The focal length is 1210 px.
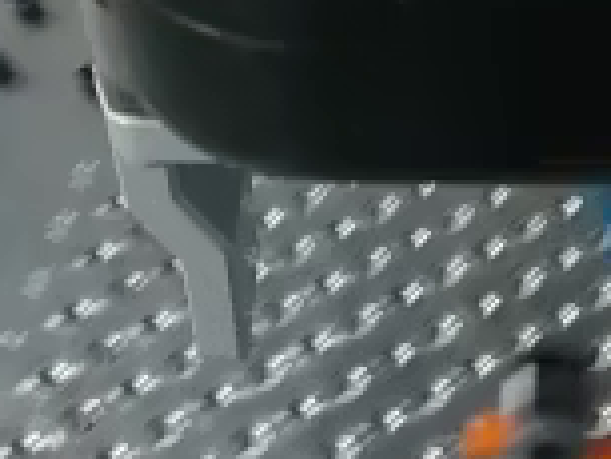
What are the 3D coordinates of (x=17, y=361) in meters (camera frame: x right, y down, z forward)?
(-0.069, 0.032, 0.294)

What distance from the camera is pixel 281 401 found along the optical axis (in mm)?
285

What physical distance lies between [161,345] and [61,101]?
97 mm

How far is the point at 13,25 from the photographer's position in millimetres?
383

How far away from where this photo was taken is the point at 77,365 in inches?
11.54

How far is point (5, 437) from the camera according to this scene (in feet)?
0.918

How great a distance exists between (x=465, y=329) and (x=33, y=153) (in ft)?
0.431

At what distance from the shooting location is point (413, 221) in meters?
0.326

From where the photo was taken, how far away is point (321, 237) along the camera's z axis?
322 mm

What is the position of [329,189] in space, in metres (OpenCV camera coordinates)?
(0.007, -0.011, 0.334)

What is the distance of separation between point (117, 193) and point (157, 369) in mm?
61

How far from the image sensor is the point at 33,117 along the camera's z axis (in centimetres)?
35.4

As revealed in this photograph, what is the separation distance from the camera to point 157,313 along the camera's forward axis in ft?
0.997

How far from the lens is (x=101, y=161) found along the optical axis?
0.342 m

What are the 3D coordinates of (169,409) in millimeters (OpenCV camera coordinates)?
(-32, 42, 284)
